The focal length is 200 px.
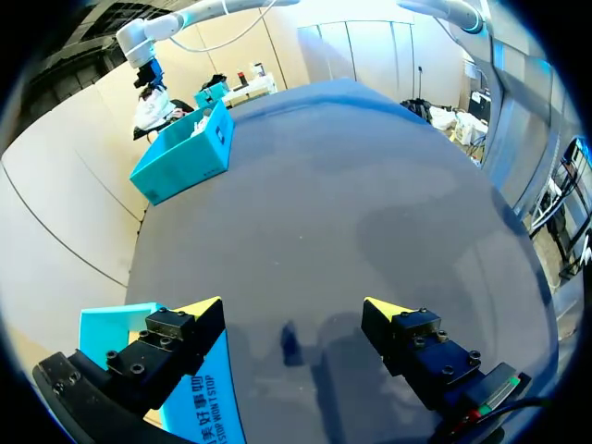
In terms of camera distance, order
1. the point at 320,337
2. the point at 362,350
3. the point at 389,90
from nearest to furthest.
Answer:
the point at 362,350 < the point at 320,337 < the point at 389,90

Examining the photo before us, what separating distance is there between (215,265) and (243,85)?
193.0 cm

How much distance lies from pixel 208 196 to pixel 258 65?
6.001 ft

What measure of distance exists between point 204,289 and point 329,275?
222 mm

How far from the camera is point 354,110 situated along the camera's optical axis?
563mm

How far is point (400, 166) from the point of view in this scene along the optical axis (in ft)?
1.21

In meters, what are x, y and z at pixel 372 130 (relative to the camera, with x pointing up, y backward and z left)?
(0.268, -0.469, -0.219)

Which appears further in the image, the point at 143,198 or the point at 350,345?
the point at 143,198

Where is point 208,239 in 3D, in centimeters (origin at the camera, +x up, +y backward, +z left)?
(-2.6, -38.3, 17.9)

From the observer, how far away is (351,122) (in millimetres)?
515

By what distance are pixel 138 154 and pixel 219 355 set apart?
2679 mm

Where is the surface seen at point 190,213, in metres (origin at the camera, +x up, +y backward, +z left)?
(0.035, -0.452, 0.267)

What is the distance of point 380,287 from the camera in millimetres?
251

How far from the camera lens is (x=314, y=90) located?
0.78 m

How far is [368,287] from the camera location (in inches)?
10.08

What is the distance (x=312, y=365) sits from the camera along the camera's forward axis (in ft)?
0.69

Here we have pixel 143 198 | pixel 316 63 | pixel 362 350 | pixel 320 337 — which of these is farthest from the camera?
pixel 143 198

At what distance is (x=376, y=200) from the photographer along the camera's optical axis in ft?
1.10

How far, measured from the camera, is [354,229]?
1.030 ft

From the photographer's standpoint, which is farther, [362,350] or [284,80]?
[284,80]

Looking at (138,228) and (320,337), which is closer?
(320,337)

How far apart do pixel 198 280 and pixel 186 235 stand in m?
0.13

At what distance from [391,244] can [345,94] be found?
27.80 inches
